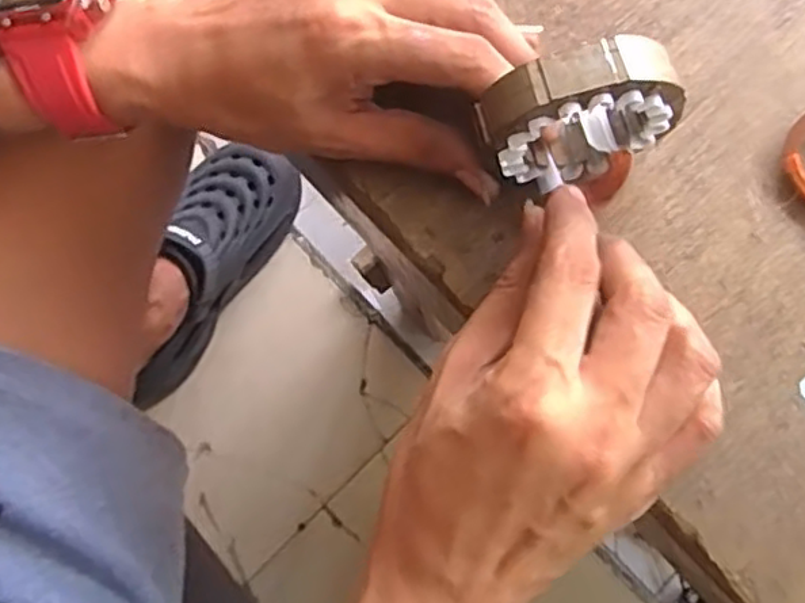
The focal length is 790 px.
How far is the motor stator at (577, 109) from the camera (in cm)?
28.0
